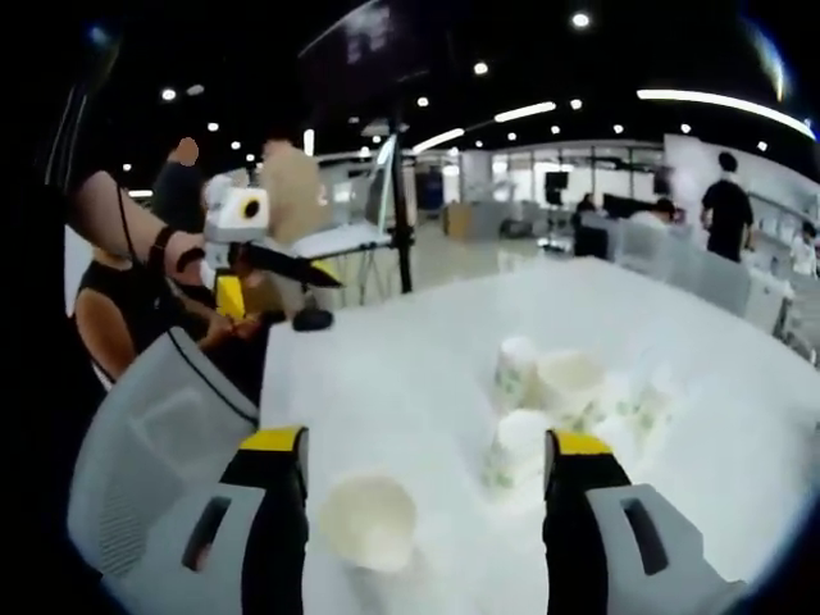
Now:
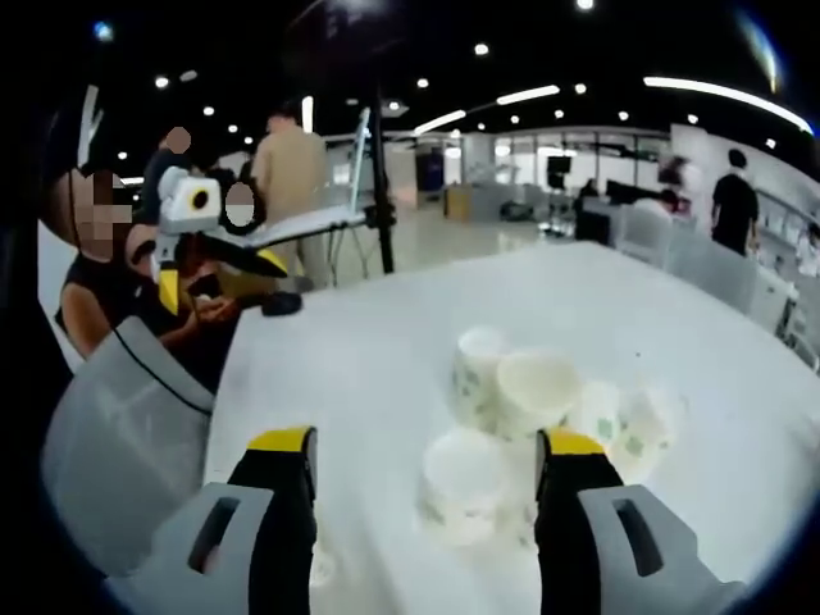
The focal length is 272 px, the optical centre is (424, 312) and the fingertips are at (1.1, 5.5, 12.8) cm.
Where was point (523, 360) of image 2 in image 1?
[559, 358]
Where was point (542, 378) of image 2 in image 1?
[577, 371]
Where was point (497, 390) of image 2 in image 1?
[539, 382]
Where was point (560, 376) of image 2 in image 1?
[591, 369]
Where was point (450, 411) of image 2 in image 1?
[492, 407]
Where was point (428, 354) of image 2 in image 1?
[466, 360]
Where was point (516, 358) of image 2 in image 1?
[552, 357]
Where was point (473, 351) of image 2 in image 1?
[518, 353]
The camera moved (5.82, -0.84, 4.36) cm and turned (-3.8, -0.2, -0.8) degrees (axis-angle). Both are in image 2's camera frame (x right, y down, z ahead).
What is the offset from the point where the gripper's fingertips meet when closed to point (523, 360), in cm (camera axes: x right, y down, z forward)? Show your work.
In image 1: (559, 358)
Lens distortion: too large to triangulate
Depth ≈ 22.4 cm
Right of the camera ≈ 8.7 cm
Down from the camera ≈ 4.2 cm
Offset = (right, down, depth) - fingertips = (8.7, 4.2, 22.4) - (1.1, 5.5, 12.8) = (7.6, -1.3, 9.6) cm
If I closed now, would that point be between the fingertips? no
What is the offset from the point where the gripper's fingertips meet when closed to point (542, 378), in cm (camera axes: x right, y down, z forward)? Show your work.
In image 1: (577, 371)
Lens distortion: too large to triangulate
Depth ≈ 20.4 cm
Right of the camera ≈ 9.7 cm
Down from the camera ≈ 5.4 cm
Offset = (right, down, depth) - fingertips = (9.7, 5.4, 20.4) - (1.1, 5.5, 12.8) = (8.6, -0.1, 7.6) cm
If I closed now, would that point be between the fingertips? no
